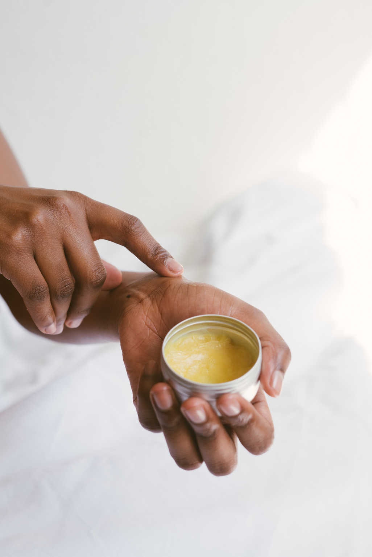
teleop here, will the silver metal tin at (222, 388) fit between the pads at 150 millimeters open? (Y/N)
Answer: Y
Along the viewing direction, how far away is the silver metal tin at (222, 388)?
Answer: 0.355 meters
